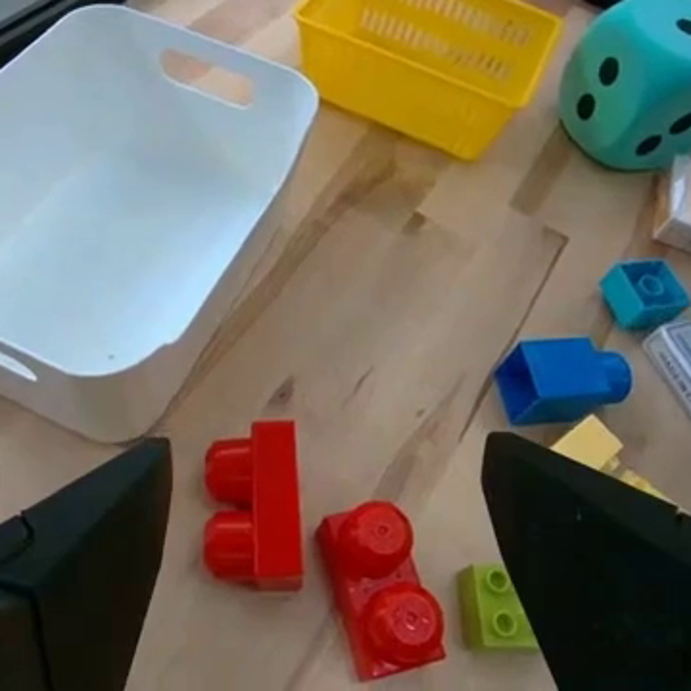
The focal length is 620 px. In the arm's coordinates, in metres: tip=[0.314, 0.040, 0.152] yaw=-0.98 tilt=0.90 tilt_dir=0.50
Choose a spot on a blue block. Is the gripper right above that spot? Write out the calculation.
Blue block: at (563, 377)
Spot straight below the gripper: (252, 615)
Gap right in the image ≈ 0.143 m
Gap up in the image ≈ 0.100 m
Image right, in the arm's axes = (cos(yaw), sin(yaw)) = (cos(-0.98), sin(-0.98)) = (0.557, -0.830)
Image up, in the arm's axes = (-sin(yaw), cos(yaw)) = (0.830, 0.557)
Move = gap right × image right + gap up × image up = 0.143 × (0.557, -0.830) + 0.100 × (0.830, 0.557) = (0.163, -0.063) m
New position = tip + move = (0.314, 0.040) + (0.163, -0.063) = (0.477, -0.023) m
Distance to move = √(0.163² + (-0.063)²) = 0.175 m
Lined up (within 0.02 m)? 0.175 ≥ 0.02, so no
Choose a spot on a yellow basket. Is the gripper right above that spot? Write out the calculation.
Yellow basket: at (409, 85)
Spot straight below the gripper: (252, 615)
Gap right in the image ≈ 0.090 m
Gap up in the image ≈ 0.295 m
Image right, in the arm's axes = (cos(yaw), sin(yaw)) = (cos(-0.98), sin(-0.98)) = (0.557, -0.830)
Image up, in the arm's axes = (-sin(yaw), cos(yaw)) = (0.830, 0.557)
Move = gap right × image right + gap up × image up = 0.090 × (0.557, -0.830) + 0.295 × (0.830, 0.557) = (0.295, 0.090) m
New position = tip + move = (0.314, 0.040) + (0.295, 0.090) = (0.609, 0.130) m
Distance to move = √(0.295² + 0.090²) = 0.308 m
Lined up (within 0.02 m)? 0.308 ≥ 0.02, so no
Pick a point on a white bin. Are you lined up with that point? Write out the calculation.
White bin: at (50, 237)
Spot straight below the gripper: (252, 615)
Gap right in the image ≈ -0.112 m
Gap up in the image ≈ 0.188 m
Image right, in the arm's axes = (cos(yaw), sin(yaw)) = (cos(-0.98), sin(-0.98)) = (0.557, -0.830)
Image up, in the arm's axes = (-sin(yaw), cos(yaw)) = (0.830, 0.557)
Move = gap right × image right + gap up × image up = -0.112 × (0.557, -0.830) + 0.188 × (0.830, 0.557) = (0.094, 0.198) m
New position = tip + move = (0.314, 0.040) + (0.094, 0.198) = (0.408, 0.238) m
Distance to move = √(0.094² + 0.198²) = 0.219 m
Lined up (within 0.02 m)? 0.219 ≥ 0.02, so no
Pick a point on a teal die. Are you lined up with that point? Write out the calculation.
Teal die: at (661, 68)
Spot straight below the gripper: (252, 615)
Gap right in the image ≈ 0.232 m
Gap up in the image ≈ 0.291 m
Image right, in the arm's axes = (cos(yaw), sin(yaw)) = (cos(-0.98), sin(-0.98)) = (0.557, -0.830)
Image up, in the arm's axes = (-sin(yaw), cos(yaw)) = (0.830, 0.557)
Move = gap right × image right + gap up × image up = 0.232 × (0.557, -0.830) + 0.291 × (0.830, 0.557) = (0.371, -0.030) m
New position = tip + move = (0.314, 0.040) + (0.371, -0.030) = (0.685, 0.010) m
Distance to move = √(0.371² + (-0.030)²) = 0.372 m
Lined up (within 0.02 m)? 0.372 ≥ 0.02, so no
